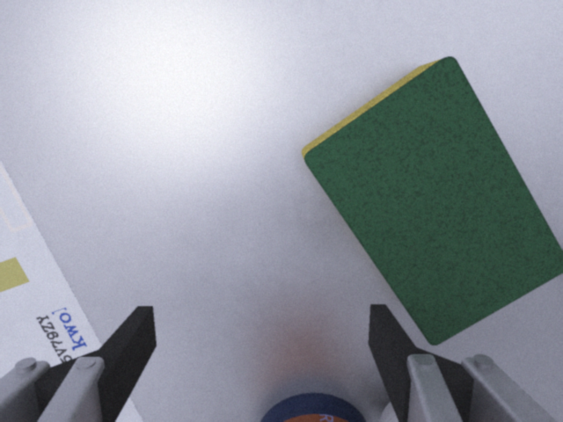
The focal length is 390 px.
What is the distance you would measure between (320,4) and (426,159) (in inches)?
2.99

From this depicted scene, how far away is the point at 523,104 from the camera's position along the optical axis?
0.167m

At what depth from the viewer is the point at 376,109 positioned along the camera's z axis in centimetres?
13.9

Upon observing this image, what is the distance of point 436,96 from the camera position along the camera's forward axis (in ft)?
0.451

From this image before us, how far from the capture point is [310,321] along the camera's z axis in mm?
193

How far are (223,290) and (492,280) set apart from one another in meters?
0.118

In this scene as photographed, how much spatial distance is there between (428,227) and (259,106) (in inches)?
3.37

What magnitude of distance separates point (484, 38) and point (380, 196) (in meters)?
0.082

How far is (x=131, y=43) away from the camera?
0.162 m

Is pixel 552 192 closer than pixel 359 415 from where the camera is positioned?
Yes

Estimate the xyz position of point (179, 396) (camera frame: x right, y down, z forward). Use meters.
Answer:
(-0.054, 0.097, 0.204)

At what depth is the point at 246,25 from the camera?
6.29 inches

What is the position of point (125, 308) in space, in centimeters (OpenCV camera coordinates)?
(-7.7, 4.8, 19.2)

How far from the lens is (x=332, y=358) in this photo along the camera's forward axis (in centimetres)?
19.8

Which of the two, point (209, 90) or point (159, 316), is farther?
point (159, 316)

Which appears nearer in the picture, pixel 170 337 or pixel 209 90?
pixel 209 90

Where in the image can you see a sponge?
(436, 200)

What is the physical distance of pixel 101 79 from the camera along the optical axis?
0.542 feet
